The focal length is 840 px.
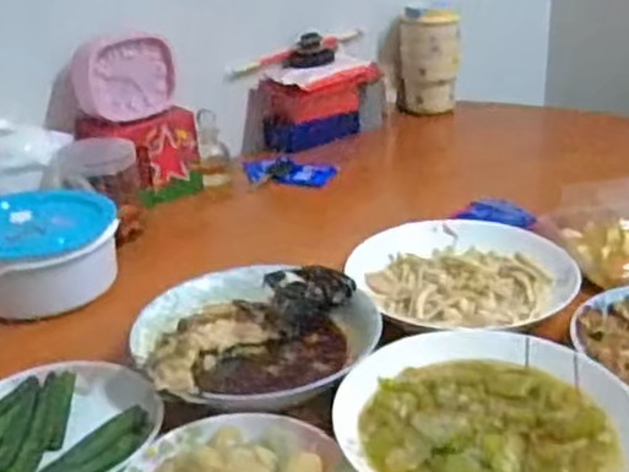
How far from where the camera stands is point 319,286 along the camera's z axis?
2.360 ft

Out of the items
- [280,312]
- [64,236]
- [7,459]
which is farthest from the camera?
[64,236]

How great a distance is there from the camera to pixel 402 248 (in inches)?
33.59

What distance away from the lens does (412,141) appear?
1.34 m

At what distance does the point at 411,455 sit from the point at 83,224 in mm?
428

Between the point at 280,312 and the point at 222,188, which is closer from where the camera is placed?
the point at 280,312

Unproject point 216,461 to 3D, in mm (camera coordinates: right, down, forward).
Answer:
(-62, 143, 537)

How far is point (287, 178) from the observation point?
1111 mm

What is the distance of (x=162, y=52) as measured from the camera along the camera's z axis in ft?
3.39

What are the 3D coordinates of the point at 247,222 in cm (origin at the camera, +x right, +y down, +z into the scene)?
(-9.2, -1.8, 115.3)

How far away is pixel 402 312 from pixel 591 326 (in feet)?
0.52

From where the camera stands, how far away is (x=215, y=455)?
0.54 meters

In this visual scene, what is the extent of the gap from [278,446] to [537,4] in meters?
1.22

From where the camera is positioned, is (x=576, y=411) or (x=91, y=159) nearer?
(x=576, y=411)

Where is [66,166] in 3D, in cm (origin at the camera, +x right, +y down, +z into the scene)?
(-27.9, -7.9, 94.9)

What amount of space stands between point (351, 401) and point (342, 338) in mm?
94

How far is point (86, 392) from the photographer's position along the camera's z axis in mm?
664

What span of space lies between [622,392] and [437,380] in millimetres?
132

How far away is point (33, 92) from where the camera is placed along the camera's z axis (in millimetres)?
1160

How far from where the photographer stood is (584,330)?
69.5 cm

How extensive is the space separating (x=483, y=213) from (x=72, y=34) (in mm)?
633

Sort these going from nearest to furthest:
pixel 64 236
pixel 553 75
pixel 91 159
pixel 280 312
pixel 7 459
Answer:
pixel 7 459
pixel 280 312
pixel 64 236
pixel 91 159
pixel 553 75

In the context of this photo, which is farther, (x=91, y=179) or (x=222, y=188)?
(x=222, y=188)
